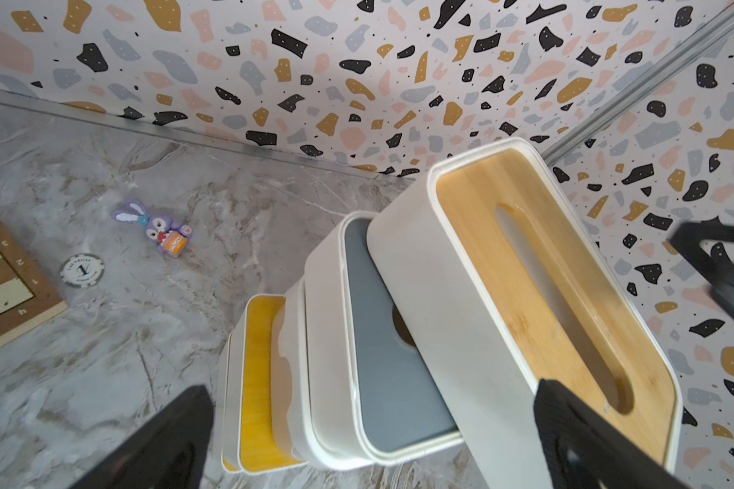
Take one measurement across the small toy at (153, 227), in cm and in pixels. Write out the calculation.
Actual size ≈ 10.5 cm
Endpoints: (117, 209), (186, 244)
Size in the image = √((186 - 117)² + (244 - 209)²) = 77 px
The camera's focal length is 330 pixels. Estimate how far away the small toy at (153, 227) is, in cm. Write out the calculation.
Depth = focal length · actual size / size in the image = 330 · 10.5 / 77 = 45.0 cm
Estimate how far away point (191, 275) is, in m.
0.455
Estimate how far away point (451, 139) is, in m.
0.720
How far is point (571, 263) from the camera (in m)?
0.193
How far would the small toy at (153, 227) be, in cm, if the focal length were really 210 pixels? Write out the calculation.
Depth = focal length · actual size / size in the image = 210 · 10.5 / 77 = 28.6 cm
